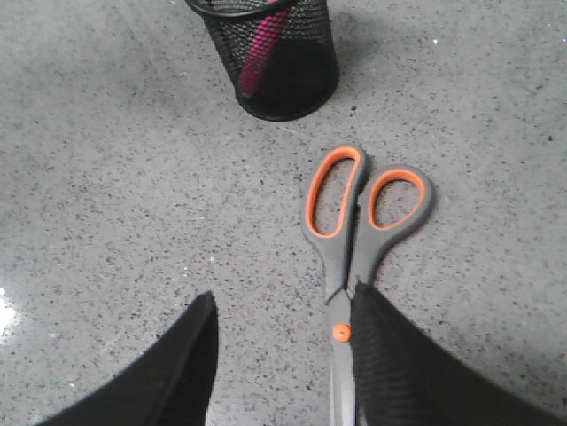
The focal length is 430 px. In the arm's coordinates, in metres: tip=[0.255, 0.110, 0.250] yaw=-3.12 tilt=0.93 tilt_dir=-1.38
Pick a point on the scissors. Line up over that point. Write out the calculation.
Scissors: at (353, 250)
Going straight down, the gripper lands at: (347, 393)
Offset right in the image ~ 0.013 m
Offset up in the image ~ 0.076 m
Image right, in the arm's axes = (cos(yaw), sin(yaw)) = (cos(-3.12), sin(-3.12)) = (-1.000, -0.022)
Image up, in the arm's axes = (-sin(yaw), cos(yaw)) = (0.022, -1.000)
Move = offset right * image right + offset up * image up = 0.013 * (-1.000, -0.022) + 0.076 * (0.022, -1.000) = (-0.011, -0.076) m
New position = tip + move = (0.255, 0.110) + (-0.011, -0.076) = (0.244, 0.034) m
Distance to move = sqrt((-0.011)**2 + (-0.076)**2) = 0.077 m
Lined up before the move (within 0.02 m)? 0.077 >= 0.02, so no
